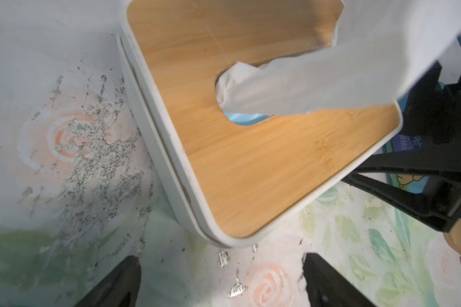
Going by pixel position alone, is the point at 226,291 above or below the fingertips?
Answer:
The point at 226,291 appears below the fingertips in the picture.
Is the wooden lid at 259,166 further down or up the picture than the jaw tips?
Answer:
In the picture, the wooden lid at 259,166 appears further up.
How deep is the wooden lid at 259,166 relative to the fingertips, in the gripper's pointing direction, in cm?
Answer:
Estimated 2.2 centimetres.
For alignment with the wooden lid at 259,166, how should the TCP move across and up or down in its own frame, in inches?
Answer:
It's 0.8 inches right and 1.4 inches up.
